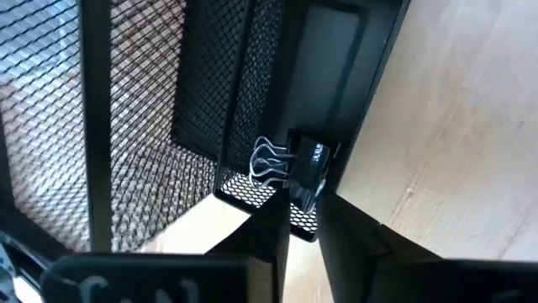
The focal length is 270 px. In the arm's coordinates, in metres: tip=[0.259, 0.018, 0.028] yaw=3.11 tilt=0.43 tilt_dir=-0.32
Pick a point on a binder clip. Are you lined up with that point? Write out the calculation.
Binder clip: pixel (290, 169)
Spot straight below the gripper: (311, 185)
Gap right in the image ~ -0.011 m
Gap up in the image ~ 0.006 m
Image right, in the arm's axes = (cos(yaw), sin(yaw)) = (cos(3.11), sin(3.11)) = (-1.000, 0.032)
Image up, in the arm's axes = (-sin(yaw), cos(yaw)) = (-0.032, -1.000)
Move = gap right * image right + gap up * image up = -0.011 * (-1.000, 0.032) + 0.006 * (-0.032, -1.000) = (0.011, -0.006) m
Target = tip + move = (0.259, 0.018) + (0.011, -0.006) = (0.270, 0.012) m
Distance to move = sqrt(0.011**2 + (-0.006)**2) = 0.013 m
Lined up (within 0.02 m)? 0.013 < 0.02, so yes
